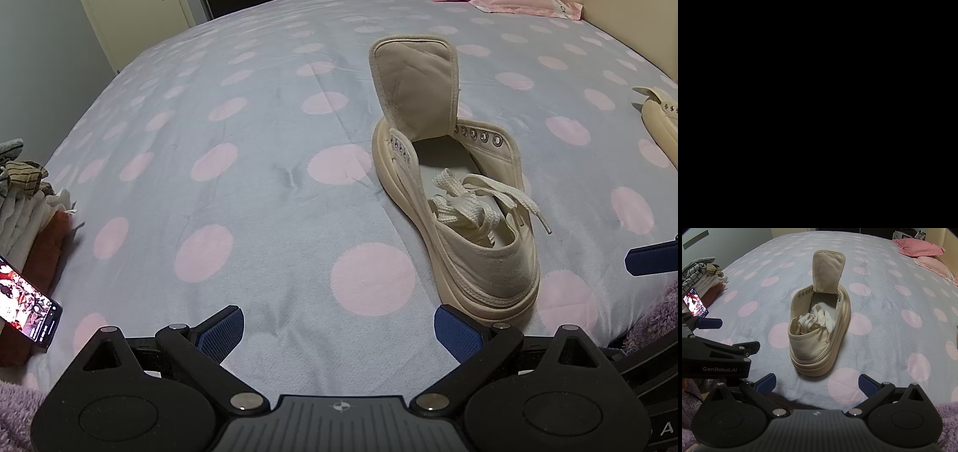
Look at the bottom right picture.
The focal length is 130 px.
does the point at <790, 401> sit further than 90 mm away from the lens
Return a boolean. true
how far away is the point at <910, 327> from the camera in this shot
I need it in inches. roughly 11.1 in
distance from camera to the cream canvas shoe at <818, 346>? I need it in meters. roughly 0.199 m
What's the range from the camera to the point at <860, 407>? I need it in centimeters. roughly 6.3 cm
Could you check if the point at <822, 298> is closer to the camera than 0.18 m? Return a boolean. false
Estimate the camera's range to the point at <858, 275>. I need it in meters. roughly 0.419 m
